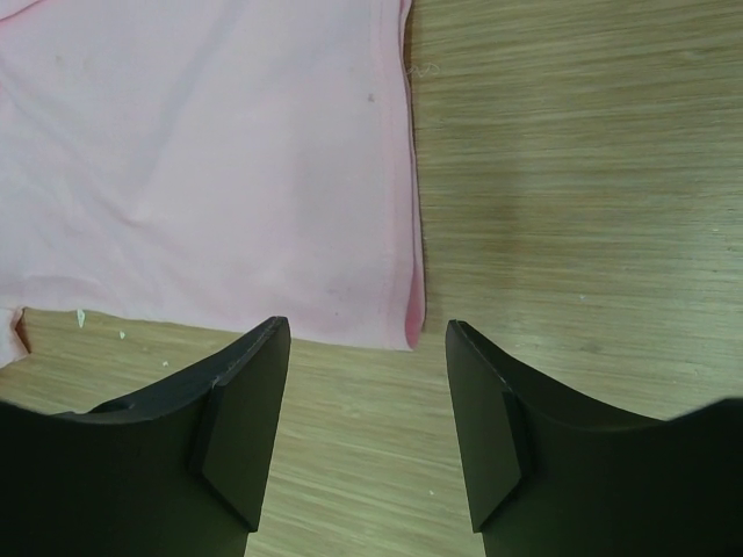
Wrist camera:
* **the pink cloth at (207,168) depth along approach from the gripper tips:** 5.9 inches.
* **the pink cloth at (207,168) horizontal side vs hand:** Left.
